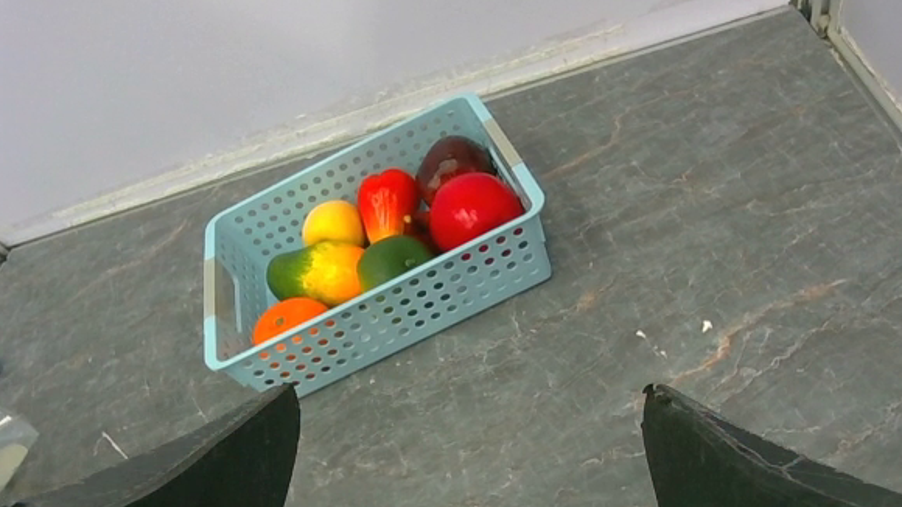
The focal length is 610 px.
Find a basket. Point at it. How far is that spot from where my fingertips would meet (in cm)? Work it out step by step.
Where the fingertips would meet: at (468, 392), depth ≈ 14.9 cm
Basket: at (498, 266), depth ≈ 48.6 cm
Ahead = object depth − fingertip depth = 48.6 − 14.9 = 33.7 cm
Right of the fingertips ≈ 2.0 cm
Down from the fingertips ≈ -6.2 cm
Distance = √(ahead² + right² + down²) = √(33.7² + 2.0² + (-6.2)²) = 34.3 cm
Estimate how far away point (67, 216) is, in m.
0.895
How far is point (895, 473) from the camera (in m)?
0.349
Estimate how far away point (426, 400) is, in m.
0.489
